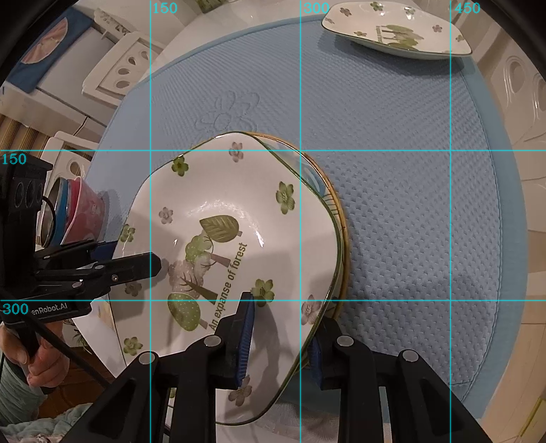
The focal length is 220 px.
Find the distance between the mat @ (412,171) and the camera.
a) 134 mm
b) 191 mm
a
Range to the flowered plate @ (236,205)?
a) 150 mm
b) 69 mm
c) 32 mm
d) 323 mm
a
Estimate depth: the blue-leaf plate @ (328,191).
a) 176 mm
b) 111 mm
b
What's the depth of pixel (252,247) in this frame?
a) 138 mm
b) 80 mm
a
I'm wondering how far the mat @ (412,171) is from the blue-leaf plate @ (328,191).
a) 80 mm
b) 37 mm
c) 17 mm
a
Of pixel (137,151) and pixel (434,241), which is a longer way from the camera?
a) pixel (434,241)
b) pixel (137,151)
b
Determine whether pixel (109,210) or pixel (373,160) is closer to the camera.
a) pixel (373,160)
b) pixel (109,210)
a
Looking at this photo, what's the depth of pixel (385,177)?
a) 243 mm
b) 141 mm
b
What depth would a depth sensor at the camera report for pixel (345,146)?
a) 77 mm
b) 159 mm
b
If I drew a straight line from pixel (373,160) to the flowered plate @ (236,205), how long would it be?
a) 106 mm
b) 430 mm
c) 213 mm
a
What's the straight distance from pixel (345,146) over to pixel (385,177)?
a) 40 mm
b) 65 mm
a
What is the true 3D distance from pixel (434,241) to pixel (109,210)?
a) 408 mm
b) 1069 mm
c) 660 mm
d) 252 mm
a
